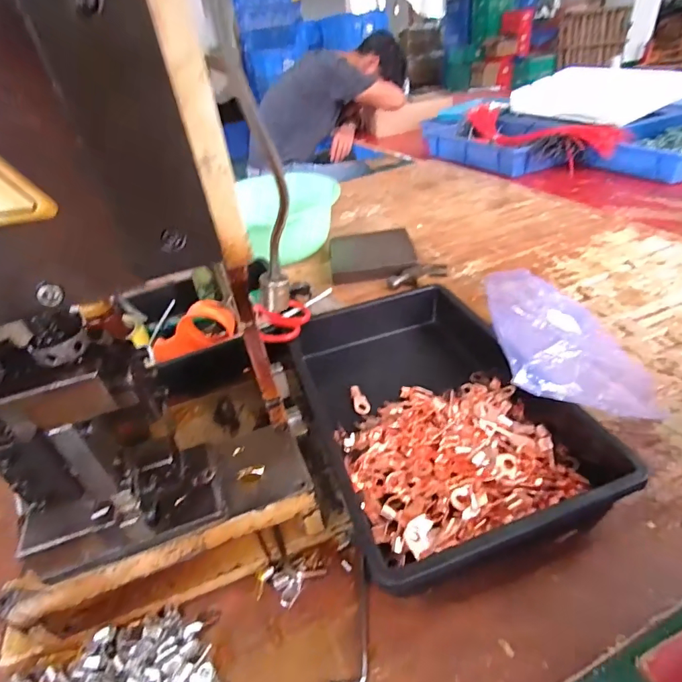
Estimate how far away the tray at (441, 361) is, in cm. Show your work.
Edges: (368, 573), (645, 465)
Real span ~ 32.3 cm
Span in pixels = sqrt((645 - 368)**2 + (573 - 465)**2) = 297 px
Focal length ~ 430 px
Depth = focal length * real span / span in pixels = 430 * 32.3 / 297 = 46.8 cm
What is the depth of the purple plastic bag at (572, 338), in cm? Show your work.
Edges: (485, 293), (664, 415)
Real span ~ 25.5 cm
Span in pixels = sqrt((664 - 485)**2 + (415 - 293)**2) = 217 px
Depth = focal length * real span / span in pixels = 430 * 25.5 / 217 = 50.5 cm
